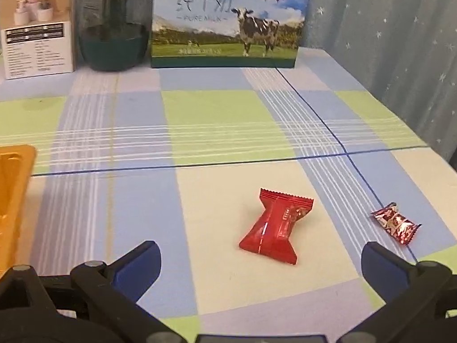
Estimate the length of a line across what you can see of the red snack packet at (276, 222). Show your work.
True size: about 5.9 cm
Opposite edges: (267, 255), (284, 194)
Apparent size = sqrt((284 - 267)^2 + (255 - 194)^2) = 63 px
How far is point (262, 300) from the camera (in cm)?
25.4
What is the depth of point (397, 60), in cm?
101.5
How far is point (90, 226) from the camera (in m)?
0.276
